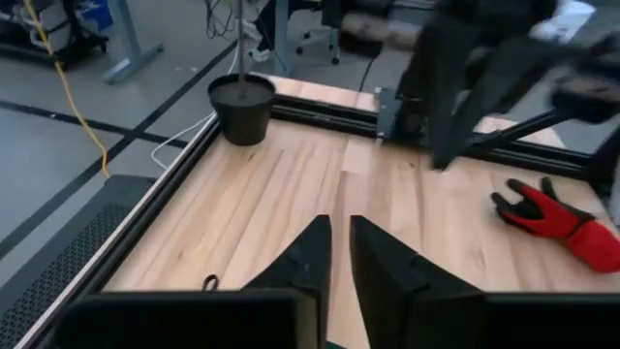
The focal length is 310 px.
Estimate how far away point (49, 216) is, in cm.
141.6
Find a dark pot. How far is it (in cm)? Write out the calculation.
Location: (244, 111)
Opposite edges: (214, 109), (270, 109)
Span in the image = 270 − 214 = 56 px
Actual span ≈ 9.6 cm
Distance = focal length × actual span / span in the image = 310 × 9.6 / 56 = 53.1 cm
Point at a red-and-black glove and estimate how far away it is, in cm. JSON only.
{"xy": [543, 216], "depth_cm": 47.4}
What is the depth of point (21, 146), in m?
1.729
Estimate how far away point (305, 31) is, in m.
3.302
